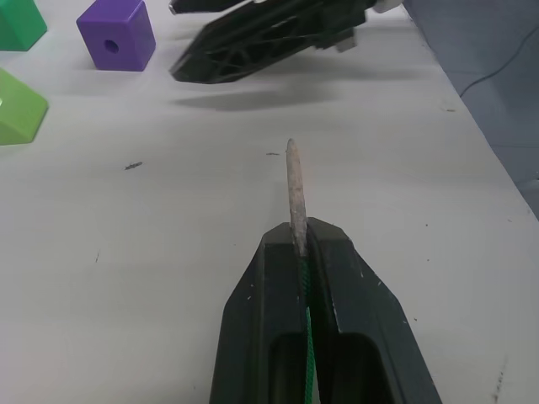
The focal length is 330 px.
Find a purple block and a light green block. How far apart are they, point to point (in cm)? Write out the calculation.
Purple block: pixel (114, 27), depth ≈ 17.5 cm
Light green block: pixel (23, 108), depth ≈ 15.8 cm
Offset across the image ≈ 6.0 cm
Depth offset = 17.5 - 15.8 = 1.7 cm
Distance = sqrt(offset across the image^2 + depth offset^2) = sqrt(6.0^2 + 1.7^2) = 6.2 cm
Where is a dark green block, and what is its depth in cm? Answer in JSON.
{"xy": [23, 25], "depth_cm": 20.5}
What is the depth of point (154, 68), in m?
0.194
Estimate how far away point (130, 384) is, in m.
0.094
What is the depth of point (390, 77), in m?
0.188
